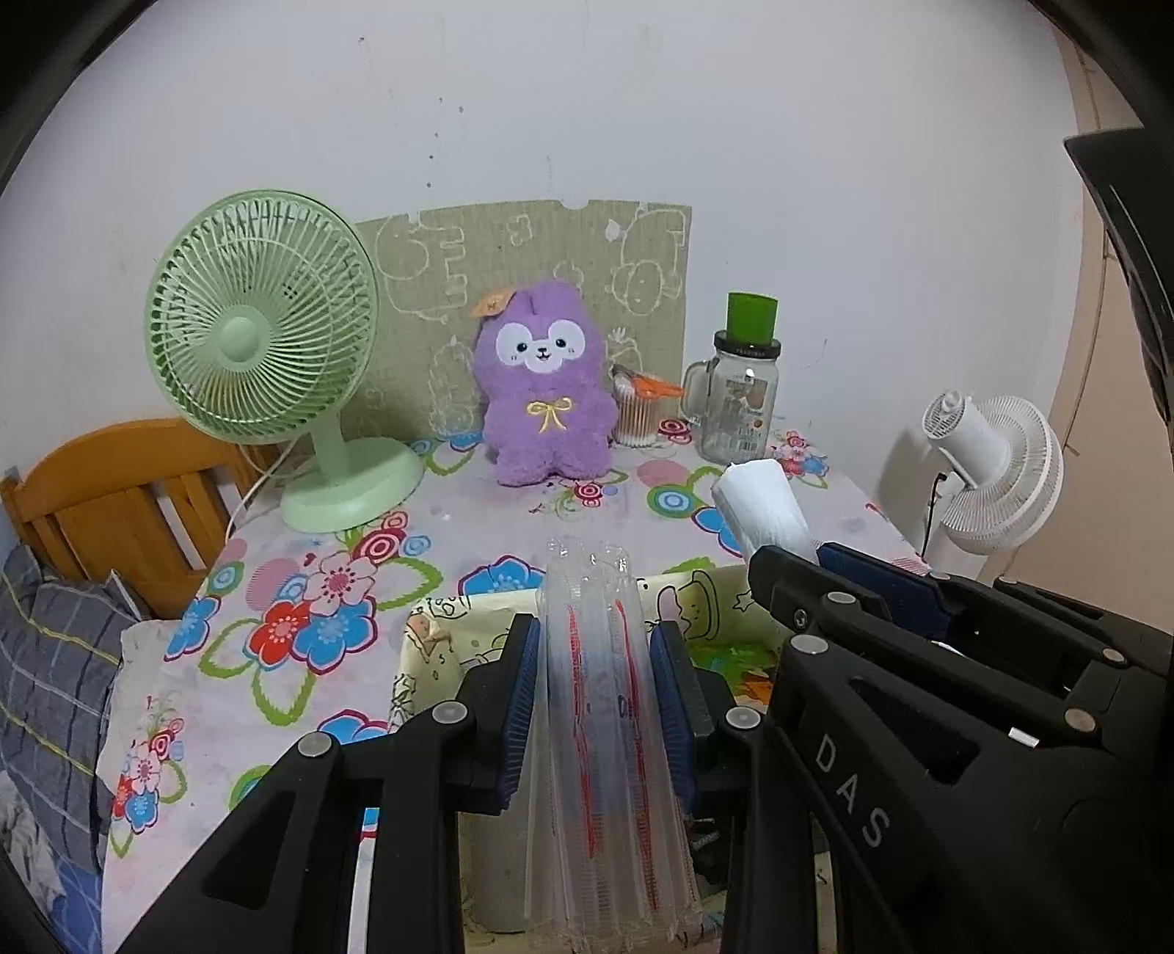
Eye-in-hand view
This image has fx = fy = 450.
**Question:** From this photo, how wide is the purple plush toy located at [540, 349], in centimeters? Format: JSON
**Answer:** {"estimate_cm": 12.0}

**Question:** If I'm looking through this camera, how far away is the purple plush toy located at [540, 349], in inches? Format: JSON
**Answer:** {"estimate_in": 16.8}

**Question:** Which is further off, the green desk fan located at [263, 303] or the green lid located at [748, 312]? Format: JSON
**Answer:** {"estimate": "green lid"}

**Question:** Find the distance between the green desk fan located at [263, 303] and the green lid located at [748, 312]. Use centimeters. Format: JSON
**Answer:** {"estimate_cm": 42.3}

